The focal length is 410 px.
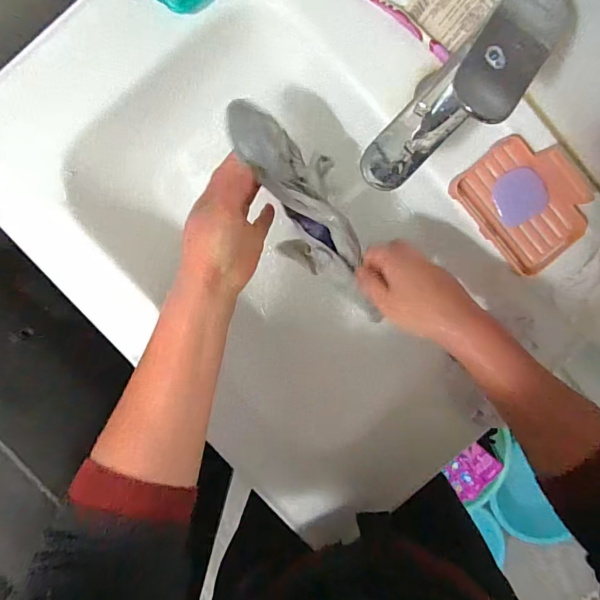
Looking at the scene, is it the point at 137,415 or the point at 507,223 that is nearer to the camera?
the point at 137,415

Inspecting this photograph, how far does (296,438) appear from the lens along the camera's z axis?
1.579 feet

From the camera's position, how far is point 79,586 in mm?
294

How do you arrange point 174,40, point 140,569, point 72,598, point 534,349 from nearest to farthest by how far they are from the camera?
point 72,598 → point 140,569 → point 174,40 → point 534,349

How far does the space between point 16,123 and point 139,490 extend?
352 mm

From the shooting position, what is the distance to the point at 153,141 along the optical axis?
17.53 inches

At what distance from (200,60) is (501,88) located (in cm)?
32.1

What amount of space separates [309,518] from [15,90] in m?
0.515

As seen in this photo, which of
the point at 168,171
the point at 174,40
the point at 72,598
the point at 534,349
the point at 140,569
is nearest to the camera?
the point at 72,598

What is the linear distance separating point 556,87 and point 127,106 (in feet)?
1.343

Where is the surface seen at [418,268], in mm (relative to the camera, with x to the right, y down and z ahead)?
(108, -30, 369)

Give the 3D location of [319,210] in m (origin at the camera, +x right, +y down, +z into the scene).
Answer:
(0.020, -0.094, 0.417)

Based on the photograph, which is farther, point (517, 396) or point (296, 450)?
point (296, 450)

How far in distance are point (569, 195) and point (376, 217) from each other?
0.666ft

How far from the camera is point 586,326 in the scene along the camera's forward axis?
1.349ft

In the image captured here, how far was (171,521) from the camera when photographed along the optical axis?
1.136ft

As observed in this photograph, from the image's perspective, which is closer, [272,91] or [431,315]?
[431,315]

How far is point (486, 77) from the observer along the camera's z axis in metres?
0.215

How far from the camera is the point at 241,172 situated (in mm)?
380

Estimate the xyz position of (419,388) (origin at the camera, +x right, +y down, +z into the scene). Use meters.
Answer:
(0.134, 0.097, 0.468)

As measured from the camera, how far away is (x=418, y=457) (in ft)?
1.509

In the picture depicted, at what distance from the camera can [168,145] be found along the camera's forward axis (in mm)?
457

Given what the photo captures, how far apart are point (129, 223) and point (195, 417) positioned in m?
0.259
